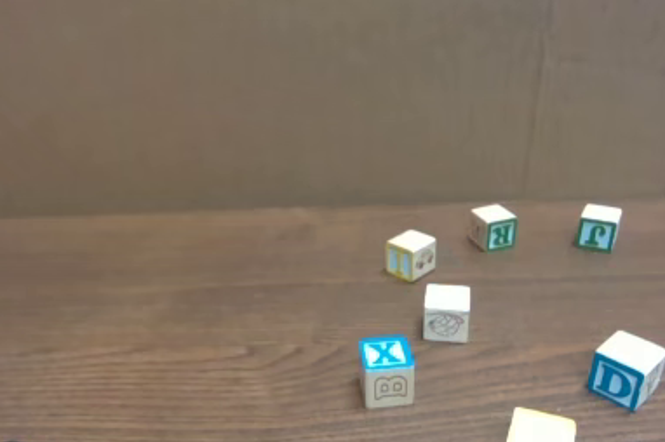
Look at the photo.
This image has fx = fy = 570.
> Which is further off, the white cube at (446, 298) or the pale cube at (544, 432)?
The white cube.
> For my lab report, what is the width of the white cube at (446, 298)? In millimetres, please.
29 millimeters.
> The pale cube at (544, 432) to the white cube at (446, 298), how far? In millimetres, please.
127 millimeters.
